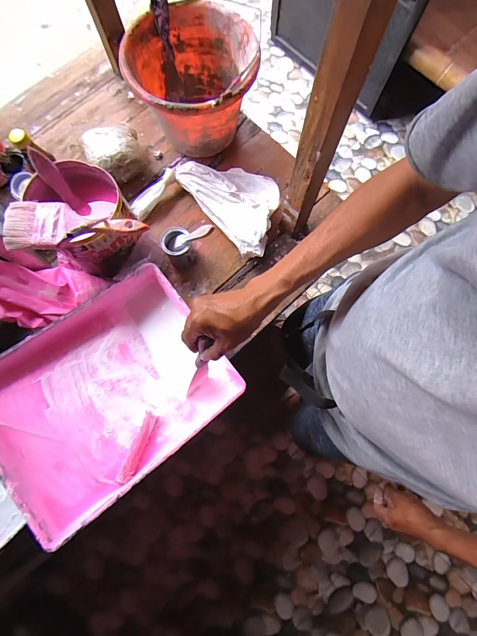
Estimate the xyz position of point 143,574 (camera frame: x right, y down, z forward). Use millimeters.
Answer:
(-370, 996, 1147)

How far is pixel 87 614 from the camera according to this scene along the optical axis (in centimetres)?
110.5

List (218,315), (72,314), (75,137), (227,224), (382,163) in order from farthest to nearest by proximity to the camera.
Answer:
(382,163)
(75,137)
(227,224)
(72,314)
(218,315)

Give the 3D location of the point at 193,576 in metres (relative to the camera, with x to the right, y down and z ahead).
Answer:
(-0.173, 0.993, 1.132)

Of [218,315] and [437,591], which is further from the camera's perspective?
[437,591]

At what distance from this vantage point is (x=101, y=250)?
1.602 feet

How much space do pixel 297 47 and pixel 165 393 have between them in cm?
205.4

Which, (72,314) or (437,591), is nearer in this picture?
(72,314)

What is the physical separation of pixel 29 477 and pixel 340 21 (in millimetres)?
663

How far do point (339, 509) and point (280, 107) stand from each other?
1964 millimetres

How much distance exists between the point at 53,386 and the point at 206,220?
1.365 ft

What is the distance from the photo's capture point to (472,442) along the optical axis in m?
0.217

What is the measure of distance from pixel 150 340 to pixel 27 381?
0.200 metres

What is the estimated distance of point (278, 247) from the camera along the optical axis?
0.613 m

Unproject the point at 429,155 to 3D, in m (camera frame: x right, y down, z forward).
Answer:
(0.170, -0.144, 0.262)

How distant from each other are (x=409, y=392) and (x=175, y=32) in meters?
0.757

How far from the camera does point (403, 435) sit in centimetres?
27.0

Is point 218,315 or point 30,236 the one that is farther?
point 30,236

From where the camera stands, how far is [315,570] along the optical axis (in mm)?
1138

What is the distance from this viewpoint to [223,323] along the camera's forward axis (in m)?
0.344

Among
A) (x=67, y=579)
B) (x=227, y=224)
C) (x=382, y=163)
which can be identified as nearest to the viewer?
(x=227, y=224)

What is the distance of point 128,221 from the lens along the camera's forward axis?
44.4 cm

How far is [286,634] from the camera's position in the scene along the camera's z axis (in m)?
1.104
